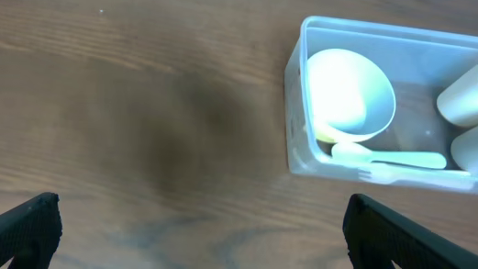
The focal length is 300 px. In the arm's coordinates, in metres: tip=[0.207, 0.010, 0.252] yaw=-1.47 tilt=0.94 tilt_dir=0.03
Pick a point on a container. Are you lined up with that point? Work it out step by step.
Container: at (423, 58)
Spot straight below the gripper: (175, 243)
Gap right in the image ~ 0.325 m
Gap up in the image ~ 0.227 m
Image right, in the arm's axes = (cos(yaw), sin(yaw)) = (cos(-1.47), sin(-1.47)) = (0.101, -0.995)
Image up, in the arm's axes = (-sin(yaw), cos(yaw)) = (0.995, 0.101)
Move = gap right * image right + gap up * image up = 0.325 * (0.101, -0.995) + 0.227 * (0.995, 0.101) = (0.259, -0.300) m
New position = tip + move = (0.207, 0.010) + (0.259, -0.300) = (0.466, -0.290) m
Length of the move = sqrt(0.259**2 + (-0.300)**2) = 0.396 m
Lined up (within 0.02 m)? 0.396 >= 0.02, so no
